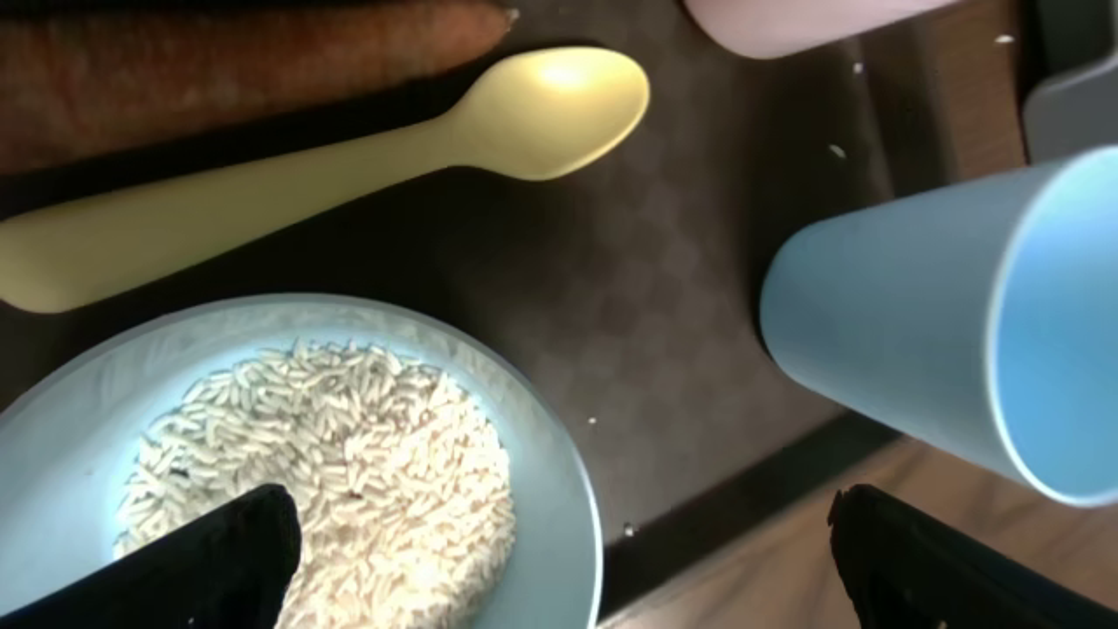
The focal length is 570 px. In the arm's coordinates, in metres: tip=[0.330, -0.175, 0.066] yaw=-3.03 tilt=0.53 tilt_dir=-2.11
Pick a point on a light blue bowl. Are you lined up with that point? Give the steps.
Light blue bowl: pixel (72, 427)
Where the gripper would land: (486, 434)
Gap right in the image ≈ -0.080 m
Gap up in the image ≈ 0.013 m
Image right, in the arm's axes = (cos(yaw), sin(yaw)) = (cos(-3.03), sin(-3.03)) = (-0.994, -0.111)
Image up, in the arm's axes = (-sin(yaw), cos(yaw)) = (0.111, -0.994)
Move = gap right × image right + gap up × image up = -0.080 × (-0.994, -0.111) + 0.013 × (0.111, -0.994) = (0.081, -0.004) m
Target = tip + move = (0.330, -0.175) + (0.081, -0.004) = (0.411, -0.179) m
Distance to move = √(0.081² + (-0.004)²) = 0.081 m
Lined up (within 0.02 m)? 0.081 ≥ 0.02, so no
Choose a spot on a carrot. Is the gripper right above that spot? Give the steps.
Carrot: pixel (117, 79)
Where the gripper would land: (486, 434)
Gap right in the image ≈ -0.077 m
Gap up in the image ≈ 0.079 m
Image right, in the arm's axes = (cos(yaw), sin(yaw)) = (cos(-3.03), sin(-3.03)) = (-0.994, -0.111)
Image up, in the arm's axes = (-sin(yaw), cos(yaw)) = (0.111, -0.994)
Move = gap right × image right + gap up × image up = -0.077 × (-0.994, -0.111) + 0.079 × (0.111, -0.994) = (0.085, -0.070) m
Target = tip + move = (0.330, -0.175) + (0.085, -0.070) = (0.415, -0.245) m
Distance to move = √(0.085² + (-0.070)²) = 0.110 m
Lined up (within 0.02 m)? 0.110 ≥ 0.02, so no
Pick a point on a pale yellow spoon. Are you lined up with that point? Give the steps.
Pale yellow spoon: pixel (549, 110)
Where the gripper would land: (486, 434)
Gap right in the image ≈ 0.017 m
Gap up in the image ≈ 0.087 m
Image right, in the arm's axes = (cos(yaw), sin(yaw)) = (cos(-3.03), sin(-3.03)) = (-0.994, -0.111)
Image up, in the arm's axes = (-sin(yaw), cos(yaw)) = (0.111, -0.994)
Move = gap right × image right + gap up × image up = 0.017 × (-0.994, -0.111) + 0.087 × (0.111, -0.994) = (-0.007, -0.088) m
Target = tip + move = (0.330, -0.175) + (-0.007, -0.088) = (0.323, -0.263) m
Distance to move = √((-0.007)² + (-0.088)²) = 0.088 m
Lined up (within 0.02 m)? 0.088 ≥ 0.02, so no
